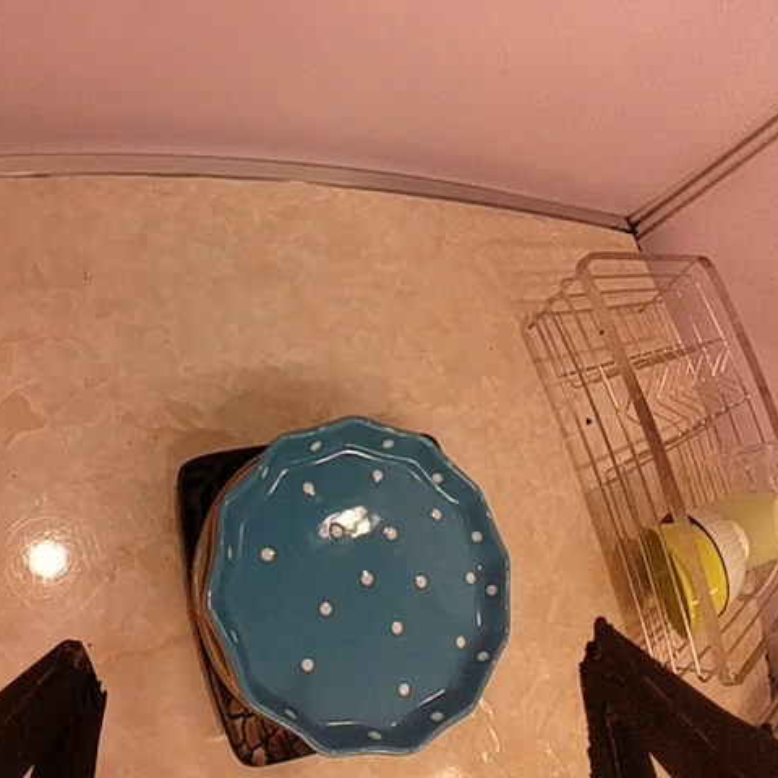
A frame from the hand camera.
Question: Determine the axial distance between the fingertips and the blue white-dotted plate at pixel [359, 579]. [centimeters] Just the number.
Answer: 17.4

Question: The blue white-dotted plate, left of the hand or right of it?
Answer: right

